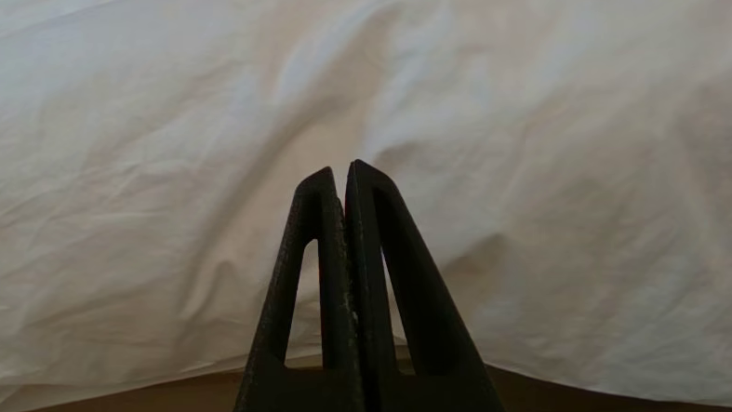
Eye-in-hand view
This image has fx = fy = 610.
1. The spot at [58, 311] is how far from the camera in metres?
0.373m.
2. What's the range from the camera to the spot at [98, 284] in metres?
0.370m.
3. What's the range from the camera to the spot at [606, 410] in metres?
0.851m.
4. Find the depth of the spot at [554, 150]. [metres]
0.376m.
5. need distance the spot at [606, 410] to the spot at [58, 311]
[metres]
0.732m.
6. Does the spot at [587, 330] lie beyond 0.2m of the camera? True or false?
True.
